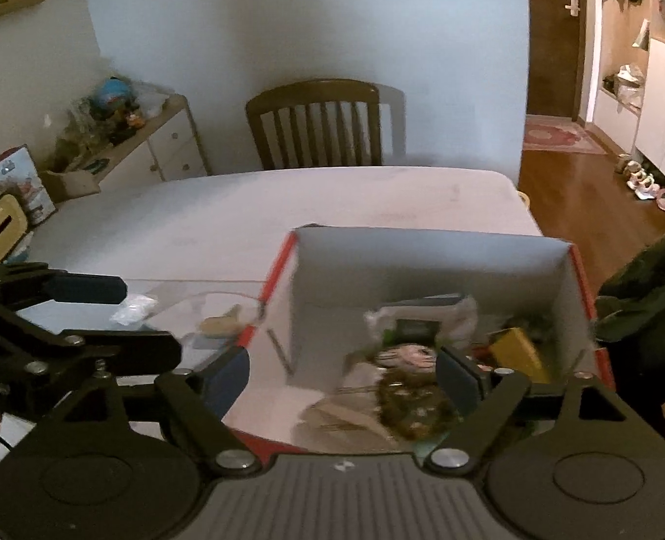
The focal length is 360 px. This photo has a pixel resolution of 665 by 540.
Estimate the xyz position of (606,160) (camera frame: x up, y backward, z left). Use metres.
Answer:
(0.760, -1.936, -1.907)

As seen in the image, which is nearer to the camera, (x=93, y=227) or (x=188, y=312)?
(x=188, y=312)

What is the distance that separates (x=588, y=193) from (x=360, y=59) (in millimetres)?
1551

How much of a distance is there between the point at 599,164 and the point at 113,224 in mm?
2651

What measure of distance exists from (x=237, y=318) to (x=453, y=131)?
1.123 m

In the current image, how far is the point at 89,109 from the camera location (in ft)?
3.485

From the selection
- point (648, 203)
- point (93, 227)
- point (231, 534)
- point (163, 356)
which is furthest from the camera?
point (648, 203)

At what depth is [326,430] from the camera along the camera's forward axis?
0.296 metres

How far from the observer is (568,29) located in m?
1.884

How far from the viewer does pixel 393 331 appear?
1.124 ft

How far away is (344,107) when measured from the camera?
1.136 metres

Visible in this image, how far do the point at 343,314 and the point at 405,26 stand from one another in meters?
1.042

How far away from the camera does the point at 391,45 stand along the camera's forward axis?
103.5cm

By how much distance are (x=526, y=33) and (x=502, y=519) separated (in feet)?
4.443

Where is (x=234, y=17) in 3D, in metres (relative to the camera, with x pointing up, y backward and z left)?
(0.866, -1.004, 0.346)

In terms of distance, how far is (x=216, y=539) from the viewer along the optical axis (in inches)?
1.38

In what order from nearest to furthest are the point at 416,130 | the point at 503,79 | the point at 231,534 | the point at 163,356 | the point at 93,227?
the point at 231,534 → the point at 163,356 → the point at 93,227 → the point at 503,79 → the point at 416,130

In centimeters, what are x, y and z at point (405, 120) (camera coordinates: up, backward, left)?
(54.1, -122.4, -26.1)

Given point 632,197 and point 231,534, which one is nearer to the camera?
point 231,534

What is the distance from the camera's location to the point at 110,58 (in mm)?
1101

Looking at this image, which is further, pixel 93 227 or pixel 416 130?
pixel 416 130

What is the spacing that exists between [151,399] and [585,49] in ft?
10.534

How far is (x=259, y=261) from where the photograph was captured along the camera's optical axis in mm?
500
